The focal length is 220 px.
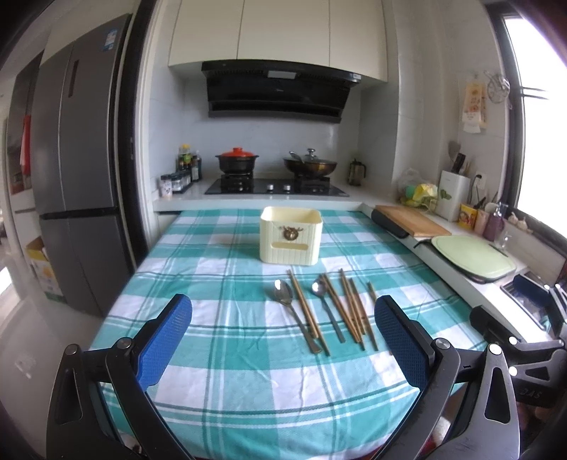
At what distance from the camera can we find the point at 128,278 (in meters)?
0.978

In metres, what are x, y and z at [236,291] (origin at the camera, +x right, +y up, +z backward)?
(-0.103, -0.129, -0.481)

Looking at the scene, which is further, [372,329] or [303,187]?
[303,187]

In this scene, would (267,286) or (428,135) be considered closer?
(267,286)

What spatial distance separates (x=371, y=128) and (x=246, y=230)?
3.613 ft

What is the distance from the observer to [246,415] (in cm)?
21.7

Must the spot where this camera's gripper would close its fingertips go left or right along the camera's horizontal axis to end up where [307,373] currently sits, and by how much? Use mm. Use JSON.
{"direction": "right", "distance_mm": 40}

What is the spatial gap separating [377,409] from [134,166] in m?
1.099

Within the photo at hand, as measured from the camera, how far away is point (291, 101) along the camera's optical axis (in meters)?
1.185

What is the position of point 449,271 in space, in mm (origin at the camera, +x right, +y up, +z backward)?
(476, -107, -483)

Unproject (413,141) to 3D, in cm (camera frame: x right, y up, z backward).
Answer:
(76.7, 53.8, -102.1)

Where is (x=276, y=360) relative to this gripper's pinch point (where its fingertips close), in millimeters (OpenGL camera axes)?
(-9, -173, -186)

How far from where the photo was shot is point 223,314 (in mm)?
409

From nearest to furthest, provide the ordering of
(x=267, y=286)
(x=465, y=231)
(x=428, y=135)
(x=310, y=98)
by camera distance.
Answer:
(x=267, y=286) → (x=465, y=231) → (x=428, y=135) → (x=310, y=98)

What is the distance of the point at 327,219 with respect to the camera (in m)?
0.945

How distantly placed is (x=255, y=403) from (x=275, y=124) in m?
1.502

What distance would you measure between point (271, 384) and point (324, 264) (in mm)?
389

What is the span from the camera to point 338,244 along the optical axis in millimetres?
724

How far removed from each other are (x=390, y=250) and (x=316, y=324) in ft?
1.497

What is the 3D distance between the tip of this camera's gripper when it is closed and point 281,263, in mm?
468

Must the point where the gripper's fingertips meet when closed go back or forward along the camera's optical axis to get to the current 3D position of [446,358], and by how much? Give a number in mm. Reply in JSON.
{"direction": "back", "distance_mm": 77}

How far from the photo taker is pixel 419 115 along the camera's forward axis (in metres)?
0.955

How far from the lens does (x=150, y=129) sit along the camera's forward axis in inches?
31.11

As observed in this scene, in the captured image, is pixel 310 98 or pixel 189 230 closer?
pixel 189 230

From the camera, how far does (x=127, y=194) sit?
808 mm

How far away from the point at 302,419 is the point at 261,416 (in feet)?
0.183

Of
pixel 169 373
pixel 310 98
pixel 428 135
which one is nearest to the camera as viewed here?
pixel 169 373
